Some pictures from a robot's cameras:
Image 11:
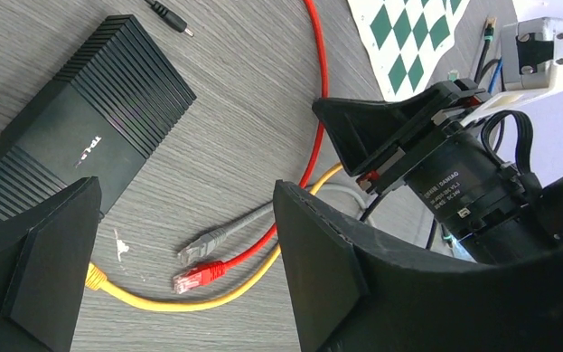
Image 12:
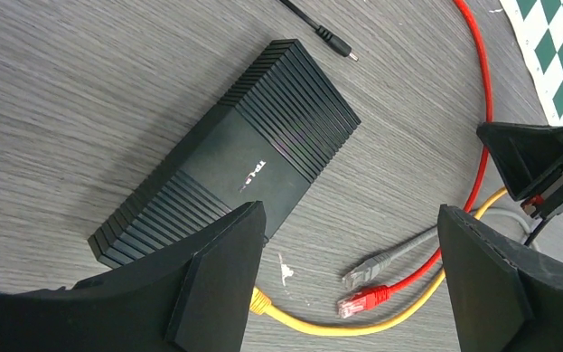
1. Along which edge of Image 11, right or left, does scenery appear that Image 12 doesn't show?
Right.
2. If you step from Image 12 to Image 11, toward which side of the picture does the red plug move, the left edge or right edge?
Left edge.
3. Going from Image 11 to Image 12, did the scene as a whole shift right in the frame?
Yes.
